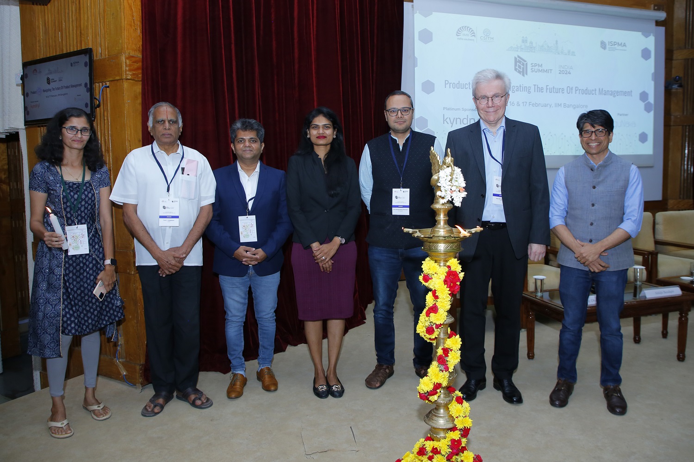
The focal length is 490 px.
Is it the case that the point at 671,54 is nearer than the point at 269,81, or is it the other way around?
the point at 269,81

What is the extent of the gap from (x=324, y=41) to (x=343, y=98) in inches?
19.7

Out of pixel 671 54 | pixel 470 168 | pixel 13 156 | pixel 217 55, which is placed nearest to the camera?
pixel 470 168

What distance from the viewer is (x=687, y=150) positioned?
20.1ft

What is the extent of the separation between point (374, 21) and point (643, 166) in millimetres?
3711

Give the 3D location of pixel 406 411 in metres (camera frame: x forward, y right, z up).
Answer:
(2.61, 0.32, -0.97)

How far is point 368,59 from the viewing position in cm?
440

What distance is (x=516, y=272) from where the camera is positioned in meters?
2.62

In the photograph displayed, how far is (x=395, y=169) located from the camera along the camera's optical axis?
2775mm

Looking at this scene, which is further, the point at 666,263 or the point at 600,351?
the point at 666,263

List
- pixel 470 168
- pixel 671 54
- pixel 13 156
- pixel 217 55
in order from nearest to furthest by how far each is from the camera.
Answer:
pixel 470 168
pixel 217 55
pixel 13 156
pixel 671 54

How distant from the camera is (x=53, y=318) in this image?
243cm

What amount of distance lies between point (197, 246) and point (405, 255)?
118 centimetres

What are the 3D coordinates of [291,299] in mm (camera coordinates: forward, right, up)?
(3887, -442, -551)

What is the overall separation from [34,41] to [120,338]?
2.20m

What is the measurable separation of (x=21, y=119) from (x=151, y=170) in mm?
1908

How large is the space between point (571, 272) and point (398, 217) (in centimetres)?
98

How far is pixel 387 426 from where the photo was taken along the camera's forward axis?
2.46 m

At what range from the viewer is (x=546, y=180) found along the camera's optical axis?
2572 mm

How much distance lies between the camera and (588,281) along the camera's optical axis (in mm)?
2627

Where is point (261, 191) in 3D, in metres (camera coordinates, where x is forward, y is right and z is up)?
(2.83, -0.50, 0.23)

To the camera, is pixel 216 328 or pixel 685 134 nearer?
pixel 216 328

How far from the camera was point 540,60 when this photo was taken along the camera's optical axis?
198 inches
